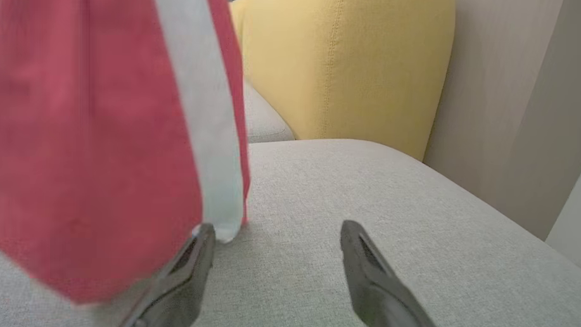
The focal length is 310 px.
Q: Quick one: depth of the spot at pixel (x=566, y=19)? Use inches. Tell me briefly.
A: It's roughly 22.1in from the lens.
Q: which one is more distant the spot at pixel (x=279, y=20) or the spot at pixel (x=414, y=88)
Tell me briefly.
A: the spot at pixel (x=279, y=20)
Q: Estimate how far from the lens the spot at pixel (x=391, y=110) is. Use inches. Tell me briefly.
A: Depth: 29.0in.
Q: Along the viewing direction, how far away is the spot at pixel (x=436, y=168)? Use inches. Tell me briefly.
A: About 32.3in.
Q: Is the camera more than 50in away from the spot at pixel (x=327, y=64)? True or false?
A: false
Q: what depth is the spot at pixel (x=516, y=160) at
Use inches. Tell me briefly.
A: It's roughly 26.0in from the lens.
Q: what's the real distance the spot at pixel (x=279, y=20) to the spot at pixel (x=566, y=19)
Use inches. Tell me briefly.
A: 25.9in or so.
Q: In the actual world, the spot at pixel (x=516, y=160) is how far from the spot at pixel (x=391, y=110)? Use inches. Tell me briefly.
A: My estimate is 10.7in.
